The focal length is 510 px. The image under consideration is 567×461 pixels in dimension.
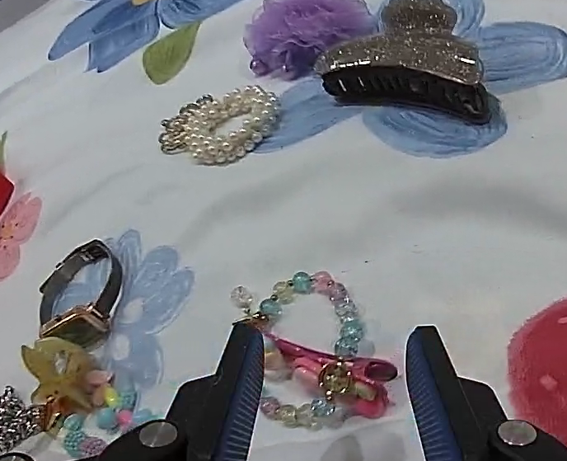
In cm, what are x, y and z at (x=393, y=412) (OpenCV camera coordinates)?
(3.6, 6.1, 16.0)

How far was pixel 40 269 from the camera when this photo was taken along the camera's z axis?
12.12 inches

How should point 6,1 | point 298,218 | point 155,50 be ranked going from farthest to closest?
point 6,1, point 155,50, point 298,218

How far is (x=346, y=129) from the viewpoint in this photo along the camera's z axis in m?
0.242

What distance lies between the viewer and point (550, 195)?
18.0 cm

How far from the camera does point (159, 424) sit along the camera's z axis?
8.2cm

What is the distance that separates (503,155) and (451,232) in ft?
0.139

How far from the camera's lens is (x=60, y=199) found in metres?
0.339

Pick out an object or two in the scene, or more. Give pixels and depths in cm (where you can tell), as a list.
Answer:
- pastel bead bracelet (317,343)
- purple fabric flower (305,25): 28.3 cm
- pearl bracelet (222,124)

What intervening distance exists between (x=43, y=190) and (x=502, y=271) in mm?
328

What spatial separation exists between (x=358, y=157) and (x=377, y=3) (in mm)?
134

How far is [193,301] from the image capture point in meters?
0.234

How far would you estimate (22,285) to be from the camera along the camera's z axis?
310 mm

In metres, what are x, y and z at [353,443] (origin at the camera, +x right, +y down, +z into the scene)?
(0.022, 0.071, 0.158)

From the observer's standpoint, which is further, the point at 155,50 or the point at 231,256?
the point at 155,50

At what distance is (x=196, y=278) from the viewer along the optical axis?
0.788 feet

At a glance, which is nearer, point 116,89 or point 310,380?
point 310,380

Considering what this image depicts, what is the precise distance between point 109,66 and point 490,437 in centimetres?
42.2
